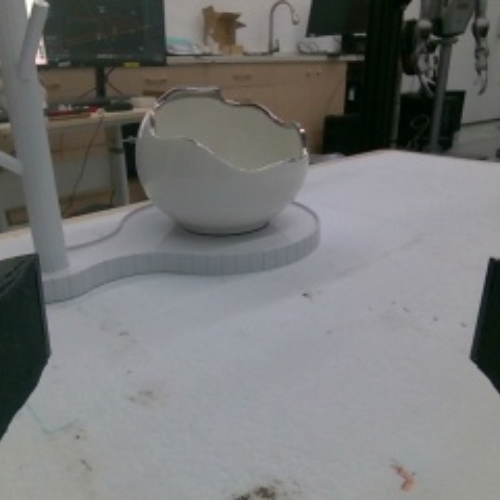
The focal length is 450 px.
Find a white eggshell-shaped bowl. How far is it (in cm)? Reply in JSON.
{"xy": [246, 176], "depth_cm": 30.9}
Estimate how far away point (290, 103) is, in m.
3.22
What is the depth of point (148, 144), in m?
0.32
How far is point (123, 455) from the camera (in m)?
0.17
